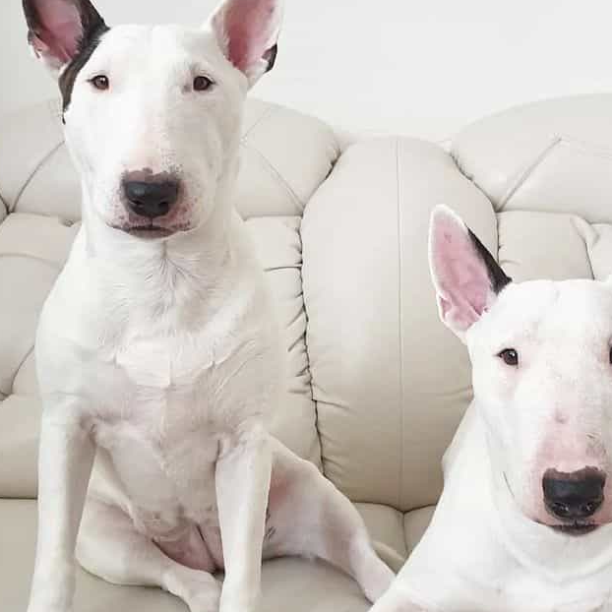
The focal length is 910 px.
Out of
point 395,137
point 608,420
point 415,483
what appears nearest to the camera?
point 608,420

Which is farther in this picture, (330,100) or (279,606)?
(330,100)

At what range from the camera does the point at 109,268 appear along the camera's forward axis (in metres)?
1.23

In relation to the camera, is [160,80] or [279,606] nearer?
[160,80]

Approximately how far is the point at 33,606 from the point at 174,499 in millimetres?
248

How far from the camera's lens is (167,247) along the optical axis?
1.22 metres

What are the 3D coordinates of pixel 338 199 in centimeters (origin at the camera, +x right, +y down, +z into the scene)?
(7, -23, 199)

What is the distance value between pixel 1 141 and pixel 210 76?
1.12 m

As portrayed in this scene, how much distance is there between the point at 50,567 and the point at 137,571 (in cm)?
22

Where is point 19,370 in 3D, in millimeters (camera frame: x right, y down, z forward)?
(-579, 134, 1914)

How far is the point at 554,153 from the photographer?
2.04 metres

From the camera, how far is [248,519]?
125cm

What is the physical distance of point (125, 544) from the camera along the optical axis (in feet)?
4.61

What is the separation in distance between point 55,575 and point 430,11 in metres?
1.68

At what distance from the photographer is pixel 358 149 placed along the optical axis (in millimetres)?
2123

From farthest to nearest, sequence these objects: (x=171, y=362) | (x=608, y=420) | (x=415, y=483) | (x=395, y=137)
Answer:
(x=395, y=137) → (x=415, y=483) → (x=171, y=362) → (x=608, y=420)

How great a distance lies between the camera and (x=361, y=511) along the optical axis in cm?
181

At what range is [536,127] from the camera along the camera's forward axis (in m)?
2.08

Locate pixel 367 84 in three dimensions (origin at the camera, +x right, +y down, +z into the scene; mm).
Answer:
(158, -557, 2333)

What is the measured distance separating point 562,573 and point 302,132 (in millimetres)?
1301

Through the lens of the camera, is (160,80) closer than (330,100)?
Yes

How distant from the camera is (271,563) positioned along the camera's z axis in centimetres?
151

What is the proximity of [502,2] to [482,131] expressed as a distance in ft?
1.26
